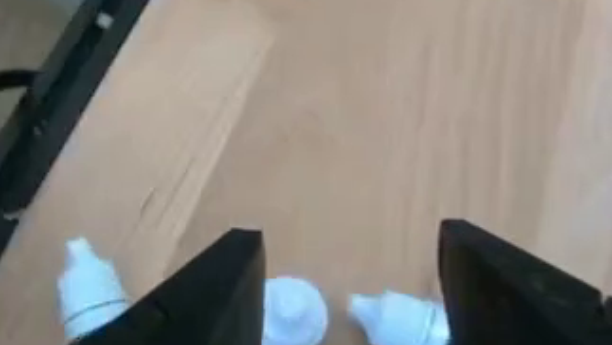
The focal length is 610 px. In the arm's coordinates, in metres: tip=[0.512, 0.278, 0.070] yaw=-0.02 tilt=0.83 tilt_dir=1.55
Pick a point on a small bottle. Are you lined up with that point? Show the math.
Small bottle: at (402, 321)
Spot straight below the gripper: (332, 312)
Error right in the picture ≈ 0.015 m
Error up in the picture ≈ -0.006 m
Picture right, in the arm's axes = (cos(yaw), sin(yaw)) = (cos(-0.02), sin(-0.02)) = (1.000, -0.020)
Picture up, in the arm's axes = (-sin(yaw), cos(yaw)) = (0.020, 1.000)
Move = error right * picture right + error up * picture up = 0.015 * (1.000, -0.020) + (-0.006) * (0.020, 1.000) = (0.015, -0.006) m
New position = tip + move = (0.512, 0.278) + (0.015, -0.006) = (0.527, 0.272) m
Length of the move = sqrt(0.015^2 + (-0.006)^2) = 0.016 m
Lined up (within 0.02 m)? 0.016 < 0.02, so yes
